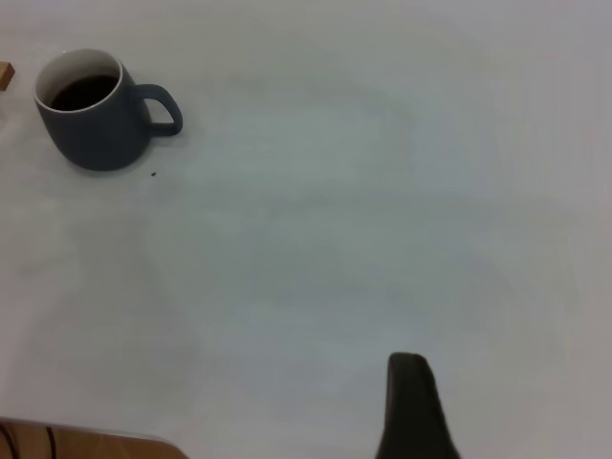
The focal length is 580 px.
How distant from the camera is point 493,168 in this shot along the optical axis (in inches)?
22.92

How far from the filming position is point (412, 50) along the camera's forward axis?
2.180ft

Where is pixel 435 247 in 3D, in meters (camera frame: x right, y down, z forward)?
(0.125, 0.012, 0.540)

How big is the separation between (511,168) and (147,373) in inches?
15.49

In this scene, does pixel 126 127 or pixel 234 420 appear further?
pixel 126 127

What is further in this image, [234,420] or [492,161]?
[492,161]

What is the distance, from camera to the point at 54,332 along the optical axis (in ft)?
1.655

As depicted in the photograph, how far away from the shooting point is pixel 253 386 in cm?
47.8

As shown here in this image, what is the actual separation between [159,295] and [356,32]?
38.3cm

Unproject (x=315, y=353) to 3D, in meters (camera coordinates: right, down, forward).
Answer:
(0.012, 0.101, 0.491)

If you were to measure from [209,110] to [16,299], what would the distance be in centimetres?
26.7

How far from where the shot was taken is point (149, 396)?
47.6cm

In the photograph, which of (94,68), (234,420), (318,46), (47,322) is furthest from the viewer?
(318,46)

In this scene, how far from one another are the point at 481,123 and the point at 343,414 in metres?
0.335

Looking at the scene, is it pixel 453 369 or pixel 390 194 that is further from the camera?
pixel 390 194

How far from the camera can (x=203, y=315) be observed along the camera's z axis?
1.673 feet

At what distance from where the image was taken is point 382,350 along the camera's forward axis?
49.2cm

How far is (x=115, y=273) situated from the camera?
53.1 centimetres

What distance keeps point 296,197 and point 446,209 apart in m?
0.144

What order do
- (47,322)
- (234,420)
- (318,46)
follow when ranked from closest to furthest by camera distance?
(234,420) → (47,322) → (318,46)

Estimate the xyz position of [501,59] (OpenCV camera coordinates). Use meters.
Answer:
(0.224, -0.195, 0.655)

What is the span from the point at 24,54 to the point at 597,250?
63.9 cm

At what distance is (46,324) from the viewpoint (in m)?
0.508
